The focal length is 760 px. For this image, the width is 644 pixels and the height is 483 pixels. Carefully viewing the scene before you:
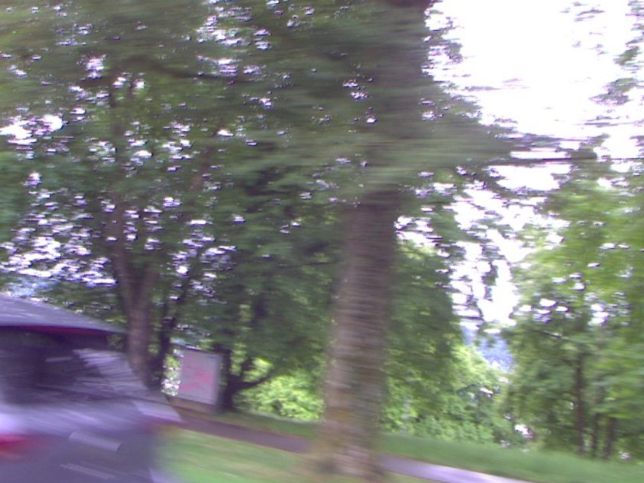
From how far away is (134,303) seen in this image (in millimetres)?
18013

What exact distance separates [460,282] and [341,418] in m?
12.6

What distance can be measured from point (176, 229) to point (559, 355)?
20471mm

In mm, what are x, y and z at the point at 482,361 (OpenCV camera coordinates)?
(12565, 9288, 62125)

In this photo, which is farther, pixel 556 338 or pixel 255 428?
pixel 556 338

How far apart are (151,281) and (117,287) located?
2.51m

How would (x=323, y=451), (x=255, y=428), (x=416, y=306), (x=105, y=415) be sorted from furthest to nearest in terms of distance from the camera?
1. (x=416, y=306)
2. (x=255, y=428)
3. (x=323, y=451)
4. (x=105, y=415)

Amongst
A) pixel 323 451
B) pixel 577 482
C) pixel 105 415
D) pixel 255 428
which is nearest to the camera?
pixel 105 415

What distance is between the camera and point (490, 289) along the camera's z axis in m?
19.4

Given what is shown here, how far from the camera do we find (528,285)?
30.9 meters

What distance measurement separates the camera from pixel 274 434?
50.4ft

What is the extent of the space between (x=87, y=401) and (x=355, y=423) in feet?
21.3

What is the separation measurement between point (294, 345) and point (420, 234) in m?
4.19

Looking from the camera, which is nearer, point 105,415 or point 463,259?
point 105,415

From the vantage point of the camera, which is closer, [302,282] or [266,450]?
[266,450]

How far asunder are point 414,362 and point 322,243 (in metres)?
3.53

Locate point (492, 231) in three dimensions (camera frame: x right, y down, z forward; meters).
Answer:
(4.31, -0.19, 20.50)

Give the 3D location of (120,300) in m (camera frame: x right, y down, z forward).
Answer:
(-5.42, 1.51, 19.89)

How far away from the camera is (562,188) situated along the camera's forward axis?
28.3 feet

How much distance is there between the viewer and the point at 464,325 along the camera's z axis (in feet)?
64.9

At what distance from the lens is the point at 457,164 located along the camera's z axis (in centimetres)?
603

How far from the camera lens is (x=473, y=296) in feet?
68.9

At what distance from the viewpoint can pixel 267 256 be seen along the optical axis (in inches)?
615
